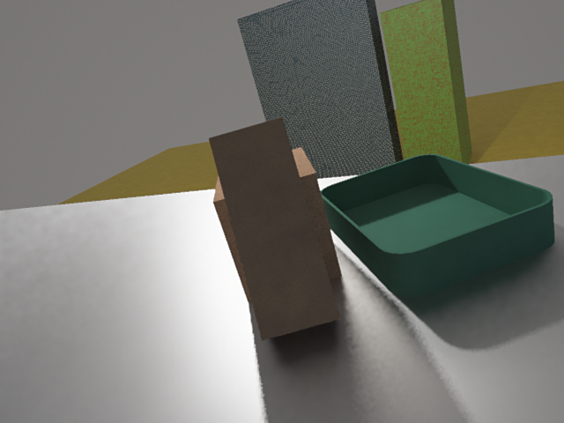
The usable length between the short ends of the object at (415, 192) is 18.0 cm.
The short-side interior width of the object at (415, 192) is 13.0 cm.
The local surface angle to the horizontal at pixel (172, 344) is 0 degrees.
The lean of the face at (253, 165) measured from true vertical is 28 degrees.
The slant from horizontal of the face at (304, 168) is 0 degrees.
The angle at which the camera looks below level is 20 degrees.
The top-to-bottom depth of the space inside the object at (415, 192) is 3.3 cm.
